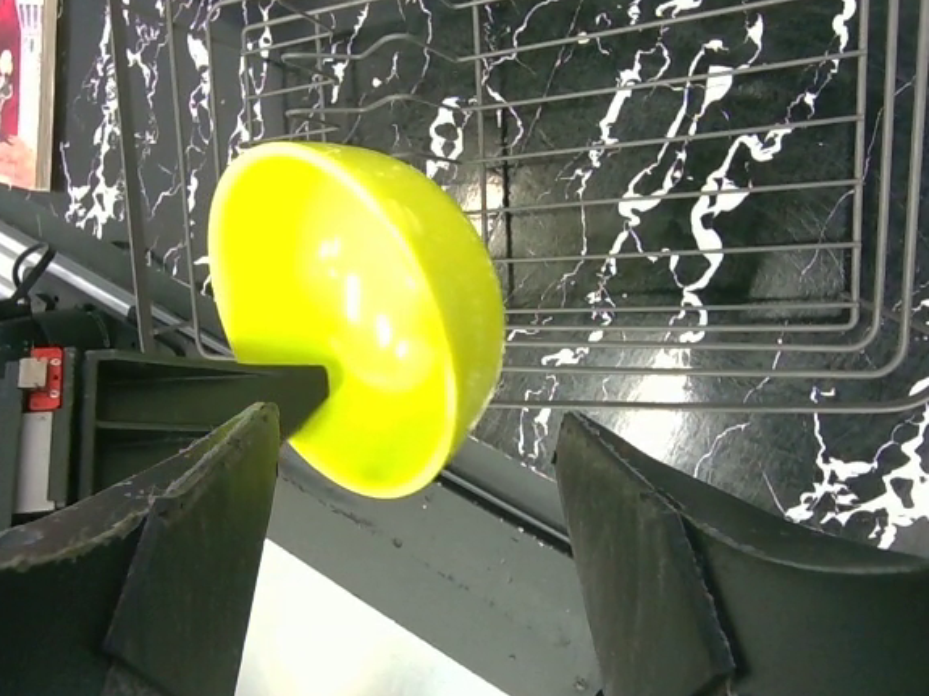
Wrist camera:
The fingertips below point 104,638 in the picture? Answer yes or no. No
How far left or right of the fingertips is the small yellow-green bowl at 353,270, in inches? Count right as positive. -0.8
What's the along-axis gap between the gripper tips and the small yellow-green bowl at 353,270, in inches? 2.9
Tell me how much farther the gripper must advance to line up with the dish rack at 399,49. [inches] 12.9
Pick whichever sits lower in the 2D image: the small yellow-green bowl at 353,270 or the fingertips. The fingertips
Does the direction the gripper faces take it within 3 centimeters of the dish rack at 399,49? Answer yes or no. No
